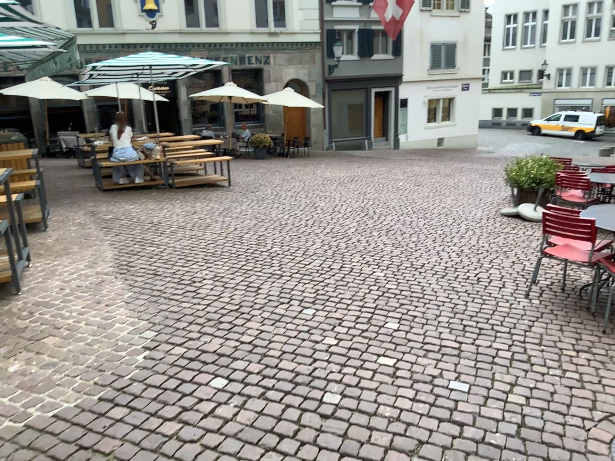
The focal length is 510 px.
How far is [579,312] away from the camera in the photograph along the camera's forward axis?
4078 mm

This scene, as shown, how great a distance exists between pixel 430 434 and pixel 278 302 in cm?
195

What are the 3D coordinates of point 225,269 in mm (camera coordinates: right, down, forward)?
(-741, 370, 4941)

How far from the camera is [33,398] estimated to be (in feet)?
8.71

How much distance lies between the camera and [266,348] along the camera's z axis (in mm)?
3305

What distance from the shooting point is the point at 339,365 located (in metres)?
3.10

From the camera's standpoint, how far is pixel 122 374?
2.89 m

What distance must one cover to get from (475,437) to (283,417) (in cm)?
92

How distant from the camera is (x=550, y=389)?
288cm

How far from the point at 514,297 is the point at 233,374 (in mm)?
2644

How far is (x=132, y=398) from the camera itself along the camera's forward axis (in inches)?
104

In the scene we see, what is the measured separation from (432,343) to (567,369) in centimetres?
81

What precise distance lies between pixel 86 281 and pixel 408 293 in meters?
2.83

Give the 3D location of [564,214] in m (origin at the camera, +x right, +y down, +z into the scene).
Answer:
(2.03, -0.13, 3.94)

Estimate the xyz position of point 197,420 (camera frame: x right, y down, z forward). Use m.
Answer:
(-0.51, 0.92, 2.48)

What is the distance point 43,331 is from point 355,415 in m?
2.23

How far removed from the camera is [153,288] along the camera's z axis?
14.3 feet

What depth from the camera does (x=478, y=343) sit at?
11.3ft
